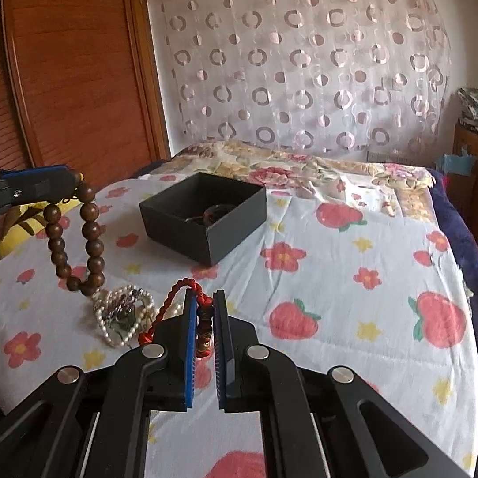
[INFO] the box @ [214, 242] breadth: 16 cm
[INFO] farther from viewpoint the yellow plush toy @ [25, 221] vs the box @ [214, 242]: The yellow plush toy
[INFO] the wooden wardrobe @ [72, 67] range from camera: 87 cm
